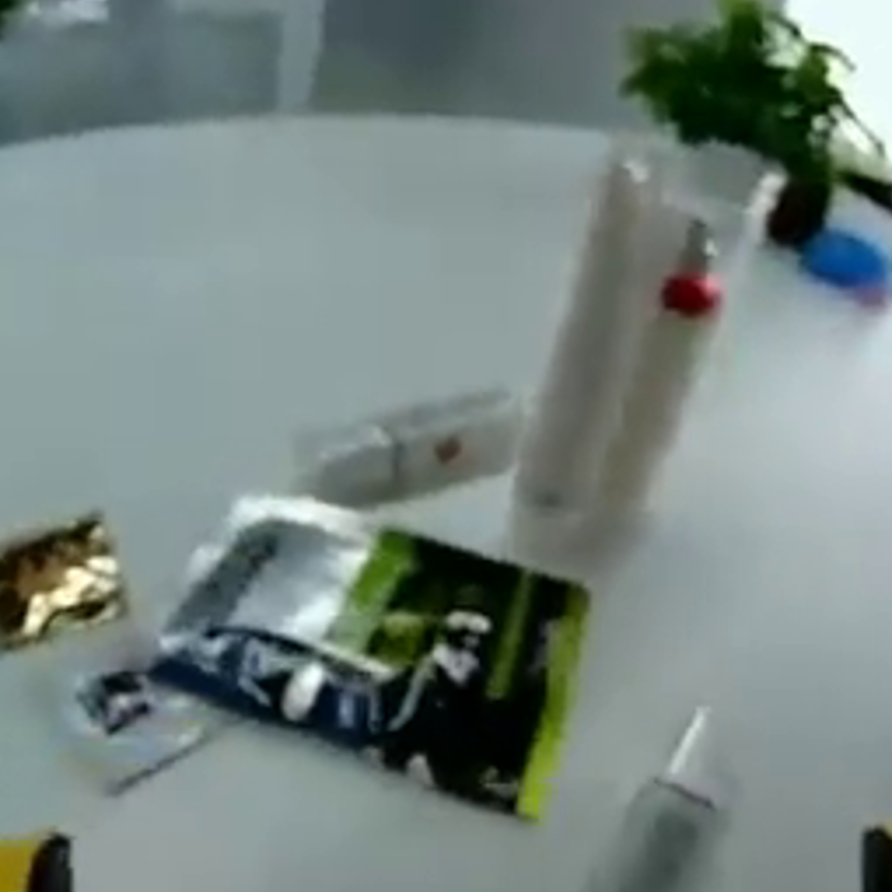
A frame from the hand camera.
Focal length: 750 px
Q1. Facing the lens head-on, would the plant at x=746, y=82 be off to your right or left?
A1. left

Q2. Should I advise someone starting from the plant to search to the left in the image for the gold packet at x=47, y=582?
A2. yes

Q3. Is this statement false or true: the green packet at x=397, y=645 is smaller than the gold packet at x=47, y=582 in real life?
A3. false

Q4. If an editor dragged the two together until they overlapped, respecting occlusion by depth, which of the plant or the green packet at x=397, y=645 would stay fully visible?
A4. the green packet

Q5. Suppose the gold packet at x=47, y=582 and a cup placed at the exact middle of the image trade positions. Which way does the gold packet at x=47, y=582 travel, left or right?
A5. right

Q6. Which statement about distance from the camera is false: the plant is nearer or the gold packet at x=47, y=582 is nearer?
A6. the plant is nearer

